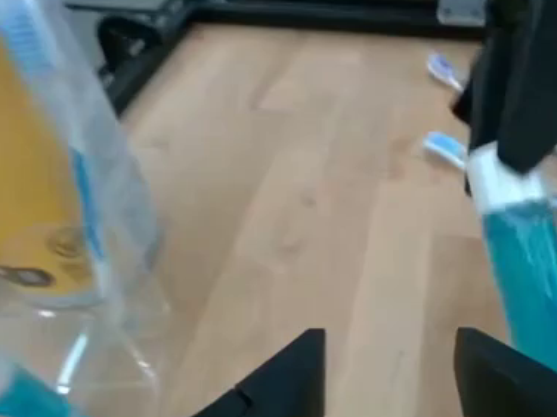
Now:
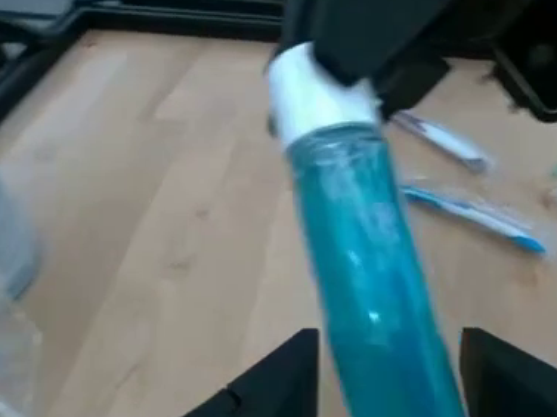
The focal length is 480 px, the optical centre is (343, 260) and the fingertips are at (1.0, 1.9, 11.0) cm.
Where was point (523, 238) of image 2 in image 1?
out of view
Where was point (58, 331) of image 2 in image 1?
[181, 303]
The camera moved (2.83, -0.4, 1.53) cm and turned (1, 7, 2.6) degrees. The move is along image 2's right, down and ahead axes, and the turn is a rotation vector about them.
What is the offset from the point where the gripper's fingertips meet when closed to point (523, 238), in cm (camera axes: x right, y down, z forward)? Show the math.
In image 1: out of view, so can't triangulate
Depth ≈ 33.9 cm
Right of the camera = (x − centre x) × depth ÷ focal length = (523 − 343) × 33.9 ÷ 480 = 12.7 cm
Down from the camera = (y − centre y) × depth ÷ focal length = (238 − 260) × 33.9 ÷ 480 = -1.6 cm
From the fingertips = (right, down, depth) − fingertips = (12.7, -1.6, 33.9) − (1.0, 1.9, 11.0) = (11.7, -3.5, 22.9) cm
Between the fingers? no
